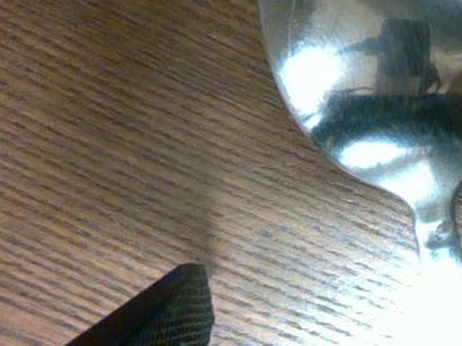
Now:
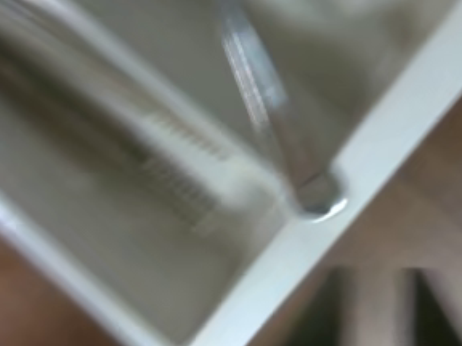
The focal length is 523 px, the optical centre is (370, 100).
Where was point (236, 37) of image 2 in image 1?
out of view
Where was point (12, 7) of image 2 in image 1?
out of view
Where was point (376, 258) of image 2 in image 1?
out of view
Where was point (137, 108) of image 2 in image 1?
out of view
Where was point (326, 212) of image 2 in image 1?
out of view
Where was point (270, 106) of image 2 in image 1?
out of view
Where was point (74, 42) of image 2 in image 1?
out of view
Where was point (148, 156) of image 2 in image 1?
out of view
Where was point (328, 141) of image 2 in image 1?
out of view
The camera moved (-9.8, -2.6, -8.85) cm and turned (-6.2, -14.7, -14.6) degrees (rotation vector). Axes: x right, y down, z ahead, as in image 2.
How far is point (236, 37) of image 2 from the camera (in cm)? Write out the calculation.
In image 1: out of view, so can't triangulate
Depth by eye ≈ 22.1 cm
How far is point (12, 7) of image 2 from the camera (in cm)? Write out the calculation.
In image 1: out of view, so can't triangulate
Depth by eye ≈ 25.7 cm
